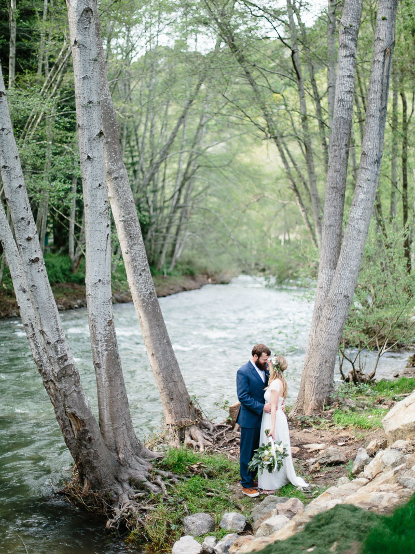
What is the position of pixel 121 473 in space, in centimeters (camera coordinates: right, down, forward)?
(-95, 217, 538)

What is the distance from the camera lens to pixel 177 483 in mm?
5469

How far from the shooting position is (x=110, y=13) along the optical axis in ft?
46.2

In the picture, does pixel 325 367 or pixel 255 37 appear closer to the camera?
pixel 325 367

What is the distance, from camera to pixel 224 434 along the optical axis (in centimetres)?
707

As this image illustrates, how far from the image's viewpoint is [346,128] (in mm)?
7719

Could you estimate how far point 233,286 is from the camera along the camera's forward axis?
35.3 m

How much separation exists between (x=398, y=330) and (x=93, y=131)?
7.67 meters

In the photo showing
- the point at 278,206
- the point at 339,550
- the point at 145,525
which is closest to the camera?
the point at 339,550

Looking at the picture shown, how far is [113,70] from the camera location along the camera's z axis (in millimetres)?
17750

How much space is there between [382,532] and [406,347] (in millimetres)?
11000

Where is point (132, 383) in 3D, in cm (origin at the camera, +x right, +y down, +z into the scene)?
(-168, 238, 1084)

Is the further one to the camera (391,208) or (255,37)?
(391,208)

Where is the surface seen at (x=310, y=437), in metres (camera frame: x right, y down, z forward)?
(1.44, 2.23, 6.77)

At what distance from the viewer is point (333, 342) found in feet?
24.4

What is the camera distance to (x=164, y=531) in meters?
4.76

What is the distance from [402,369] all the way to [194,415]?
6497 millimetres

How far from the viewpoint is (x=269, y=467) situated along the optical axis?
17.1 ft

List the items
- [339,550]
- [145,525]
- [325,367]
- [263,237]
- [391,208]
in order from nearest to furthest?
[339,550]
[145,525]
[325,367]
[391,208]
[263,237]

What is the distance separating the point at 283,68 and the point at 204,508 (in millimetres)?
9624

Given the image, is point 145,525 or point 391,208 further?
point 391,208

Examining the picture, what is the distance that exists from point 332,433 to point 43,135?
497 inches

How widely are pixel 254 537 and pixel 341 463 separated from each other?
1.95 m
